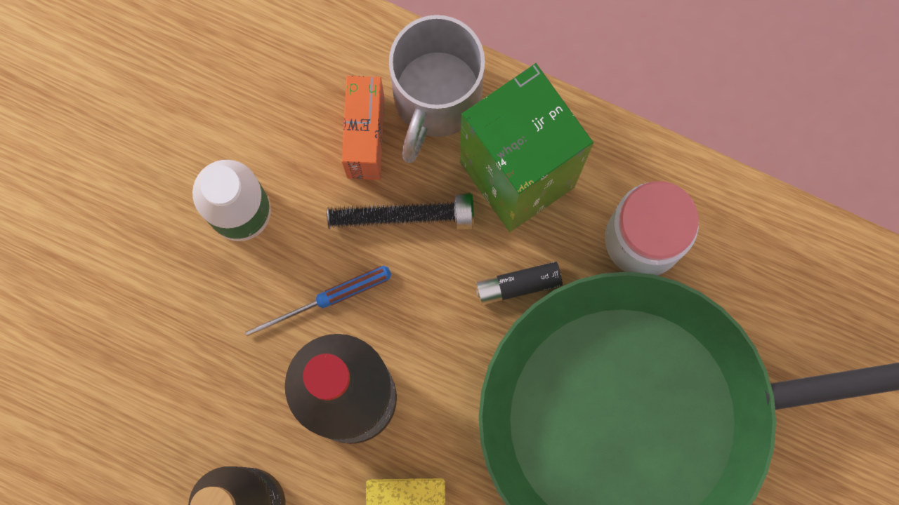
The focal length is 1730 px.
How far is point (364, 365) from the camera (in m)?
1.229
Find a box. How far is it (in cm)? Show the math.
Position in the image: (363, 128)
Opposite edges: (343, 126), (382, 128)
Size in the image = √((382 - 343)² + (128 - 126)²) = 39 px
True size ≈ 3.1 cm
Depth = focal length · true size / size in the image = 1730 · 3.1 / 39 = 137.5 cm
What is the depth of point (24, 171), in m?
1.468
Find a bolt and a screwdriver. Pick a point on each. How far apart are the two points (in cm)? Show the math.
Bolt: pixel (406, 214), depth ≈ 144.0 cm
Screwdriver: pixel (336, 294), depth ≈ 144.1 cm
Offset across the image ≈ 8.9 cm
Depth offset = 144.1 - 144.0 = 0.1 cm
Total distance = √(offset across the image² + depth offset²) = √(8.9² + 0.1²) = 8.9 cm
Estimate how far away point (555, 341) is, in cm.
144.5
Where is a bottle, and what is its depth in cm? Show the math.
Position in the image: (232, 200)
Opposite edges: (208, 223), (256, 178)
Size in the image = √((256 - 208)² + (223 - 178)²) = 66 px
True size ≈ 5.2 cm
Depth = focal length · true size / size in the image = 1730 · 5.2 / 66 = 136.3 cm
